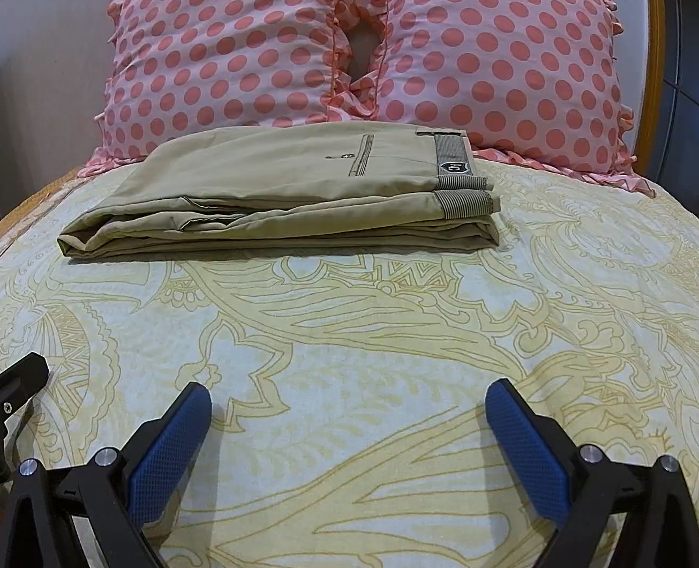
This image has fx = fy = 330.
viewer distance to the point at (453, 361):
4.8 inches
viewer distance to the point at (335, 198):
7.2 inches
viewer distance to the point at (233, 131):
13.0 inches
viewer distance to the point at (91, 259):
7.5 inches
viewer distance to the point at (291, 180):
8.5 inches
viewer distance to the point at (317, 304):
5.9 inches
